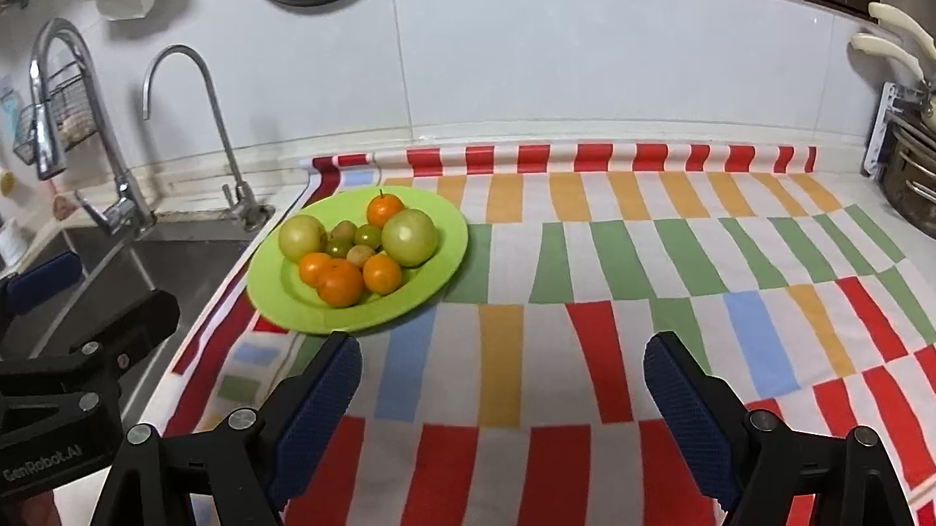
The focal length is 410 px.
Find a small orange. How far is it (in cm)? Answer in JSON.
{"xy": [381, 267], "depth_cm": 32.0}
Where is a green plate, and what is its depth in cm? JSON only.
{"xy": [289, 303], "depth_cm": 31.3}
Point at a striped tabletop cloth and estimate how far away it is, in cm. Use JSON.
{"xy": [502, 470], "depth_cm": 20.6}
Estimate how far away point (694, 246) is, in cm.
36.9
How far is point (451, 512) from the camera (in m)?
0.184
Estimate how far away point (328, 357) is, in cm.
9.2
